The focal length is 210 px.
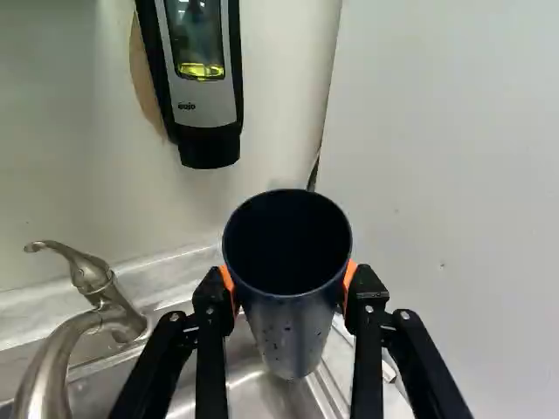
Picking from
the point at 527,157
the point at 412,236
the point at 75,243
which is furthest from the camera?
the point at 75,243

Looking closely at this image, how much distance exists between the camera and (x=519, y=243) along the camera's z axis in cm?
18.5

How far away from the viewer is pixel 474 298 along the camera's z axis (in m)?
0.228

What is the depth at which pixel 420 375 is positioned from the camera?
0.304ft

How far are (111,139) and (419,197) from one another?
0.451 m

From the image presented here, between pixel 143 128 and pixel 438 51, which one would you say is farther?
pixel 143 128

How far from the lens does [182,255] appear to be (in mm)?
467

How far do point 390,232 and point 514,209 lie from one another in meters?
0.141

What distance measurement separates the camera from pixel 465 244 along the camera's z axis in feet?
0.740

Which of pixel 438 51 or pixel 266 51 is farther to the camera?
pixel 266 51

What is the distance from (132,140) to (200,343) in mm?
356

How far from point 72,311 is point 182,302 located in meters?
0.206

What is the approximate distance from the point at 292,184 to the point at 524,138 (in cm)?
39.7

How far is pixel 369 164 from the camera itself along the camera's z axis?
323 mm

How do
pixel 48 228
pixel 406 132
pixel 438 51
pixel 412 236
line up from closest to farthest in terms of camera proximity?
pixel 438 51
pixel 406 132
pixel 412 236
pixel 48 228

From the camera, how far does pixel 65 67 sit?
252mm

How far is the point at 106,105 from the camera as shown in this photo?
292mm

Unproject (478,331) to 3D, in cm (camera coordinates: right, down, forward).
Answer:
(21.5, 12.9, 23.0)

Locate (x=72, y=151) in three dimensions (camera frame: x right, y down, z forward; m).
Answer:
(-0.320, -0.098, 0.301)

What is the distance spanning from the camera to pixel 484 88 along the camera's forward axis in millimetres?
184

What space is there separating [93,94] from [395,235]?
0.470 metres

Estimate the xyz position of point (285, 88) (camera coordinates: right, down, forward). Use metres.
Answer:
(-0.005, -0.239, 0.385)

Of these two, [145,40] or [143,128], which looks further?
[143,128]
